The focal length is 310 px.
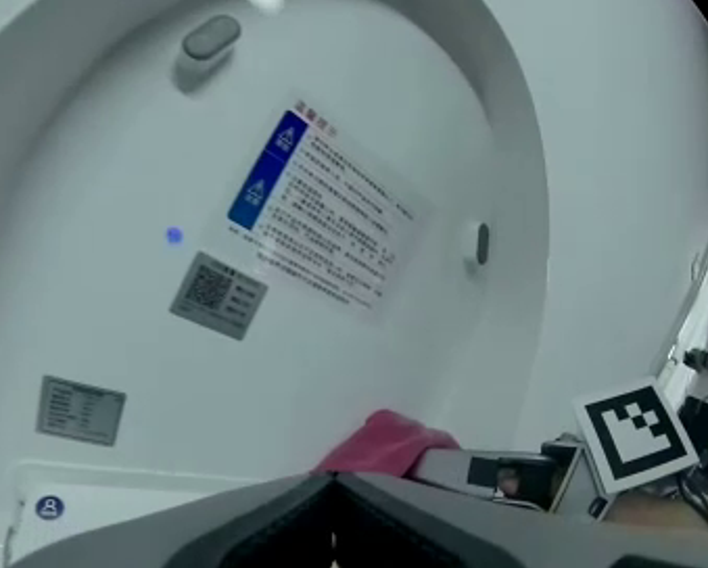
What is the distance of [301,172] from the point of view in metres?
0.19

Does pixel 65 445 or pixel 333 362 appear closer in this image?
pixel 65 445

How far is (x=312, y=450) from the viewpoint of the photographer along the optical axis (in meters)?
0.23

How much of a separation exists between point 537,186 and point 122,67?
0.33 meters

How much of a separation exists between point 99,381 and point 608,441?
0.936 feet

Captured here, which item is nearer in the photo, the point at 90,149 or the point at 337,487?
the point at 337,487

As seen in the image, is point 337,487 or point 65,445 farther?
point 65,445

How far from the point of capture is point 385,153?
228mm

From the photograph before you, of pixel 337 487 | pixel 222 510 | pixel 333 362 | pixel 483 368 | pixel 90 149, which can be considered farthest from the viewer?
pixel 483 368

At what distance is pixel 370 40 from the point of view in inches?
8.17

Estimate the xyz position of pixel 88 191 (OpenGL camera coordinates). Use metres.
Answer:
(-0.131, 0.051, -0.127)

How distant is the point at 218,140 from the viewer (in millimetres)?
162

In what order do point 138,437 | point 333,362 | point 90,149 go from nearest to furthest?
point 90,149
point 138,437
point 333,362

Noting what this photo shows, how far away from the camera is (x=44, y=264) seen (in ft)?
0.39

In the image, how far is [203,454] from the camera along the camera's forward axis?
180 mm

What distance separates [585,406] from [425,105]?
24.5 centimetres

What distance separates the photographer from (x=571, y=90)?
1.598ft

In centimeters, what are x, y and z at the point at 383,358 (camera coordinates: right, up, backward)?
(2.5, -6.1, -25.6)

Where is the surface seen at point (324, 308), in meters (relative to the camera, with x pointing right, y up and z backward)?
(-0.020, -0.017, -0.218)

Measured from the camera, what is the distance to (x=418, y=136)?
0.24 meters

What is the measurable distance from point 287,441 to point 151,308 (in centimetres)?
13.9

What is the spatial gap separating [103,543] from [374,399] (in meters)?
0.23

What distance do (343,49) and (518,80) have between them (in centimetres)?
16.7
